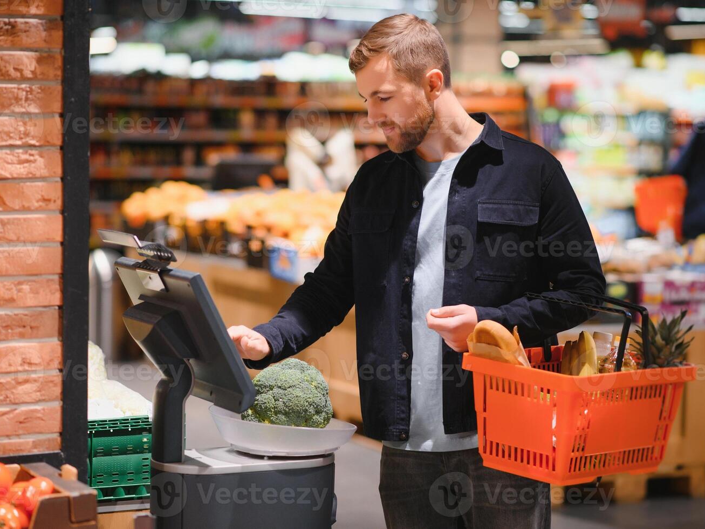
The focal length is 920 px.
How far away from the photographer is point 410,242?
2171 mm

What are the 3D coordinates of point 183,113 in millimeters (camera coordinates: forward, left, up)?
(11134, 2036, 1818)

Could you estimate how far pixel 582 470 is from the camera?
179 cm

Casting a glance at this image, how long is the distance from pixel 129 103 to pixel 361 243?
9.01 meters

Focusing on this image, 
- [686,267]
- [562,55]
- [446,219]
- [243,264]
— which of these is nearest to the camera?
[446,219]

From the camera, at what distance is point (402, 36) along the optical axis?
2054 mm

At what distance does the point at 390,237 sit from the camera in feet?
7.24

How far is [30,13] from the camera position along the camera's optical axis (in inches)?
80.7

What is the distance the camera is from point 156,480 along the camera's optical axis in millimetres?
1860

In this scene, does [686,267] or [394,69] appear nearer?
[394,69]

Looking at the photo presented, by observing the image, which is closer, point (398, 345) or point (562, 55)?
point (398, 345)

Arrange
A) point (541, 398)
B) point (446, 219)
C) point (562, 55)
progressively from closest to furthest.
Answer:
point (541, 398), point (446, 219), point (562, 55)

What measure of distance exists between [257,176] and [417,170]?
266 inches

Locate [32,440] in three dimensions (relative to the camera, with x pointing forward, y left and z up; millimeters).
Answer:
(2114, 733, -402)

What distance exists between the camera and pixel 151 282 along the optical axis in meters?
1.81

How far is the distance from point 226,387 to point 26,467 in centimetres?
54

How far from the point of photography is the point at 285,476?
188 centimetres

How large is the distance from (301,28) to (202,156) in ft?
6.45

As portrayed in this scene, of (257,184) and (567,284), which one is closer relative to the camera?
(567,284)

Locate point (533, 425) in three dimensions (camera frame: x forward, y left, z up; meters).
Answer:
(1.80, -0.35, -0.31)

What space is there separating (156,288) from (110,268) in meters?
6.19

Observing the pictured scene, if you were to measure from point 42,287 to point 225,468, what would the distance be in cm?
64

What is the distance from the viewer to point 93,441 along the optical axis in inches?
86.4
